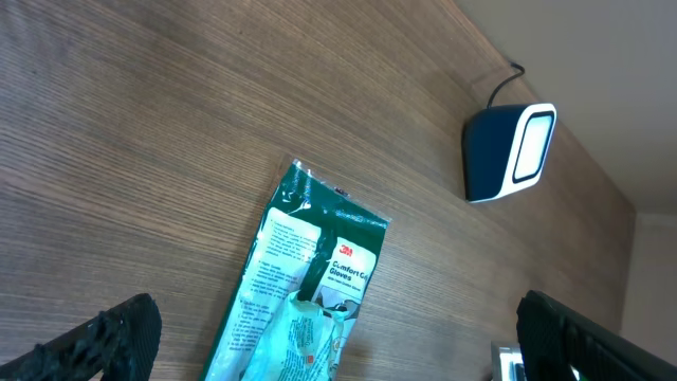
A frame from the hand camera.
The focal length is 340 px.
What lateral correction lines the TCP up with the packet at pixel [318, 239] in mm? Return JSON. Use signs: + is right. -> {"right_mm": -18}
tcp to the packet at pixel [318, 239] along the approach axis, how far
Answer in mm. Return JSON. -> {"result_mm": 188}
